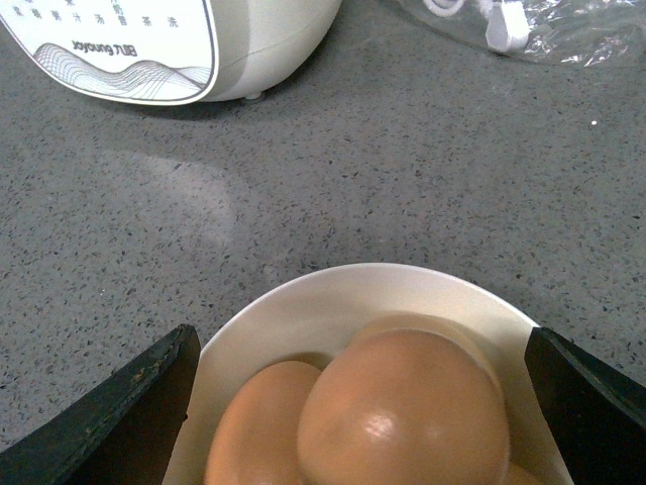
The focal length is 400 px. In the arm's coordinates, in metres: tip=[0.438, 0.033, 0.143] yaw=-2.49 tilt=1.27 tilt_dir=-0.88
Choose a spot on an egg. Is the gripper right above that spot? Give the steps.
Egg: pixel (402, 409)
Going straight down, the gripper lands at: (357, 358)
Gap right in the image ≈ 0.010 m
Gap up in the image ≈ -0.016 m
Image right, in the arm's axes = (cos(yaw), sin(yaw)) = (cos(-2.49), sin(-2.49)) = (-0.795, -0.606)
Image up, in the arm's axes = (-sin(yaw), cos(yaw)) = (0.606, -0.795)
Move = gap right · image right + gap up · image up = 0.010 · (-0.795, -0.606) + (-0.016) · (0.606, -0.795) = (-0.018, 0.007) m
Target = tip + move = (0.438, 0.033) + (-0.018, 0.007) = (0.420, 0.040) m
Distance to move = √((-0.018)² + 0.007²) = 0.019 m
Lined up (within 0.02 m)? 0.019 < 0.02, so yes
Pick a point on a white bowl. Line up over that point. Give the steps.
White bowl: pixel (308, 318)
Going straight down, the gripper lands at: (357, 358)
Gap right in the image ≈ -0.015 m
Gap up in the image ≈ 0.022 m
Image right, in the arm's axes = (cos(yaw), sin(yaw)) = (cos(-2.49), sin(-2.49)) = (-0.795, -0.606)
Image up, in the arm's axes = (-sin(yaw), cos(yaw)) = (0.606, -0.795)
Move = gap right · image right + gap up · image up = -0.015 · (-0.795, -0.606) + 0.022 · (0.606, -0.795) = (0.025, -0.008) m
Target = tip + move = (0.438, 0.033) + (0.025, -0.008) = (0.463, 0.025) m
Distance to move = √(0.025² + (-0.008)²) = 0.026 m
Lined up already (within 0.02 m)? 0.026 ≥ 0.02, so no
